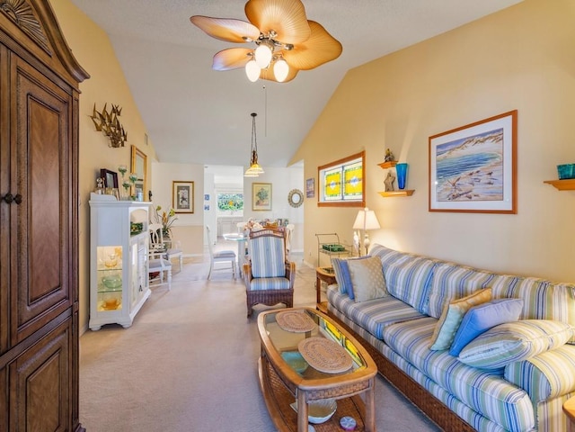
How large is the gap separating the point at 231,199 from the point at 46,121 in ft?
35.0

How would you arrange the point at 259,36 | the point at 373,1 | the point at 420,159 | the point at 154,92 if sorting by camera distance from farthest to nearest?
the point at 154,92
the point at 420,159
the point at 373,1
the point at 259,36

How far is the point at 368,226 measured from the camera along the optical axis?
361cm

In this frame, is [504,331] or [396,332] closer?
[504,331]

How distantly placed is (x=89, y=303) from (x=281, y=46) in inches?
130

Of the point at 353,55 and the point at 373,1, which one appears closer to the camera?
the point at 373,1

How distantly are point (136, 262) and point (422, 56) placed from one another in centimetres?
410

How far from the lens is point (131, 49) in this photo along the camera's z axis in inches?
147

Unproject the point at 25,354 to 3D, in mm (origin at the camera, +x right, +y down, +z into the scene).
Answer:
(-1094, 576, 1152)

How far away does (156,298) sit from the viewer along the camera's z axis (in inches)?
160

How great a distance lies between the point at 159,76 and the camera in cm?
425

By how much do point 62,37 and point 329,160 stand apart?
14.2ft

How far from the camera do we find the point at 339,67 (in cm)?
412

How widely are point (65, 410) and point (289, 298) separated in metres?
2.33

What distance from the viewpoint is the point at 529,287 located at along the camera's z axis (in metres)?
1.83

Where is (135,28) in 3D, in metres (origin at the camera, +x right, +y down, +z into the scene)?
(-1.75, -2.16, 3.18)

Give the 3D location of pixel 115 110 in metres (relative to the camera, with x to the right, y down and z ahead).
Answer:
(-2.32, -1.42, 3.72)

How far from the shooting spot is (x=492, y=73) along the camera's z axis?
7.54ft

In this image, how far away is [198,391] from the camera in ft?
6.74

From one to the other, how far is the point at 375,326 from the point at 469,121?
6.55 feet

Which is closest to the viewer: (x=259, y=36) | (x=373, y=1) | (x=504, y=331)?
(x=504, y=331)

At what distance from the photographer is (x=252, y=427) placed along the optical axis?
68.0 inches

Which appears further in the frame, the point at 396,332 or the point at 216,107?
the point at 216,107
